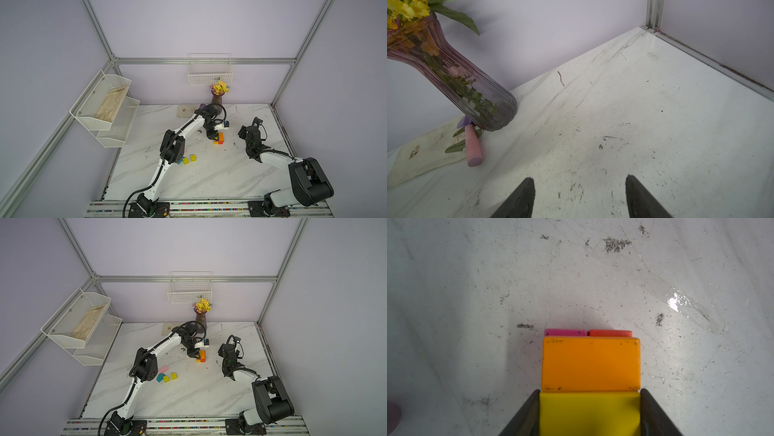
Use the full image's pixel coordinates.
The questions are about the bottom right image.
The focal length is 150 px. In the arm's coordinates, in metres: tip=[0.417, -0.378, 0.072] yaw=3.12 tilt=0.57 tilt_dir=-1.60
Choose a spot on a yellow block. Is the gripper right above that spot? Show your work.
Yellow block: pixel (589, 420)
Going straight down, the gripper lands at: (589, 400)
Offset right in the image ≈ 0.000 m
Offset up in the image ≈ -0.006 m
Image right, in the arm's axes = (cos(yaw), sin(yaw)) = (cos(3.12), sin(3.12)) = (-1.000, 0.022)
Image up, in the arm's axes = (-sin(yaw), cos(yaw)) = (-0.022, -1.000)
Move = offset right × image right + offset up × image up = 0.000 × (-1.000, 0.022) + (-0.006) × (-0.022, -1.000) = (0.000, 0.006) m
Target = tip + move = (0.417, -0.378) + (0.000, 0.006) = (0.417, -0.372) m
Distance to move = √(0.000² + 0.006²) = 0.006 m
Lined up (within 0.02 m)? 0.006 < 0.02, so yes
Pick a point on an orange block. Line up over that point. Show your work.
Orange block: pixel (590, 363)
Going straight down, the gripper lands at: (589, 400)
Offset right in the image ≈ 0.001 m
Offset up in the image ≈ 0.022 m
Image right, in the arm's axes = (cos(yaw), sin(yaw)) = (cos(3.12), sin(3.12)) = (-1.000, 0.022)
Image up, in the arm's axes = (-sin(yaw), cos(yaw)) = (-0.022, -1.000)
Move = offset right × image right + offset up × image up = 0.001 × (-1.000, 0.022) + 0.022 × (-0.022, -1.000) = (-0.001, -0.022) m
Target = tip + move = (0.417, -0.378) + (-0.001, -0.022) = (0.416, -0.400) m
Distance to move = √((-0.001)² + (-0.022)²) = 0.022 m
Lined up before the move (within 0.02 m)? 0.022 ≥ 0.02, so no
